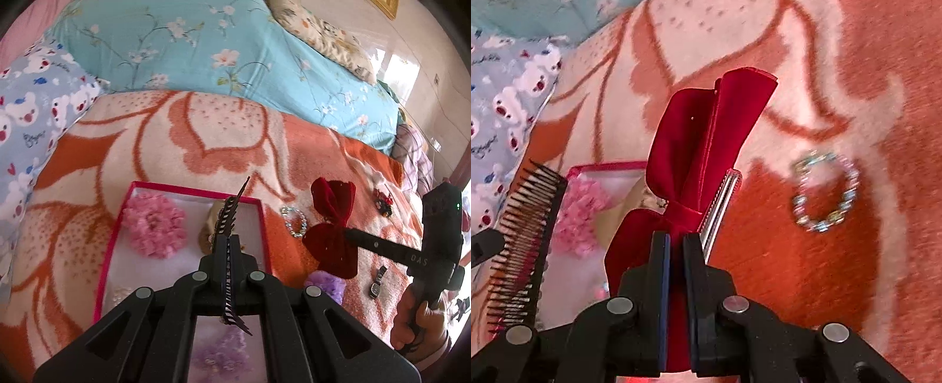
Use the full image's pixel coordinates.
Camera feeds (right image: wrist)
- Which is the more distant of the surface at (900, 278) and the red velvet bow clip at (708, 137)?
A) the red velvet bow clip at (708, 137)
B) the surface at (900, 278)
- B
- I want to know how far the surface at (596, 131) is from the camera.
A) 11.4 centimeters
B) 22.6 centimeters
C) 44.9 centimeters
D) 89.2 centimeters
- C
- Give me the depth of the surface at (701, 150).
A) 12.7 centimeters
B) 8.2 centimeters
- A
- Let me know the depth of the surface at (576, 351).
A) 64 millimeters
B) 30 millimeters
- A
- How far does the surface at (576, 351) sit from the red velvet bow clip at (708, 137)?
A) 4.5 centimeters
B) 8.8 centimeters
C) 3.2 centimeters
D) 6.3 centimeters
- B
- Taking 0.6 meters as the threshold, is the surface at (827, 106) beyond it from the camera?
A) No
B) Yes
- A
